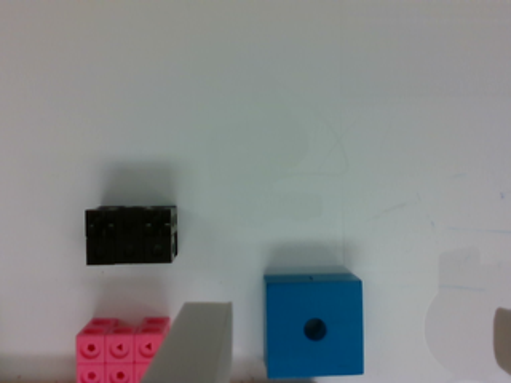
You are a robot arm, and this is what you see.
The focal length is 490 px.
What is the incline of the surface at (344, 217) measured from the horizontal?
0 degrees

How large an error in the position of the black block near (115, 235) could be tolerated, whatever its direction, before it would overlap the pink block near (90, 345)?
4.7 cm

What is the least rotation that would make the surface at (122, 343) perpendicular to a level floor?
81 degrees

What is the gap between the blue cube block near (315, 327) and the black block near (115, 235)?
6.8 cm

